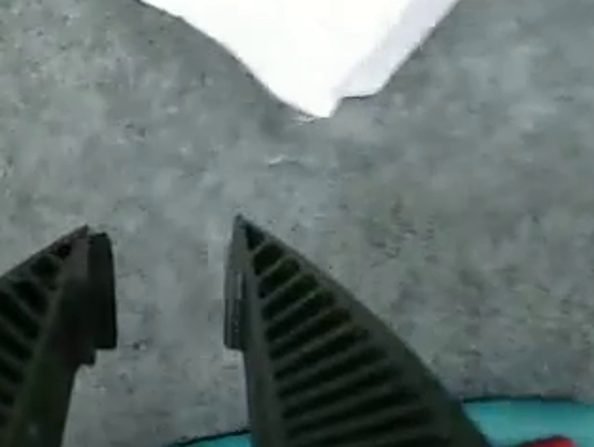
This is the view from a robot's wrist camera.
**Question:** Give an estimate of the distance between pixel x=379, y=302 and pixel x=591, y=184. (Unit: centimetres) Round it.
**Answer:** 6 cm

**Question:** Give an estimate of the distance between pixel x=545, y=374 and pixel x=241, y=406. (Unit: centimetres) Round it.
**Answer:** 8 cm

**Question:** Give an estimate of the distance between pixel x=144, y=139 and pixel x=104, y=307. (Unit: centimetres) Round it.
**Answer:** 7 cm

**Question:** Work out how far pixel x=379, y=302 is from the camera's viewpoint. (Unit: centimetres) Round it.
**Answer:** 22 cm

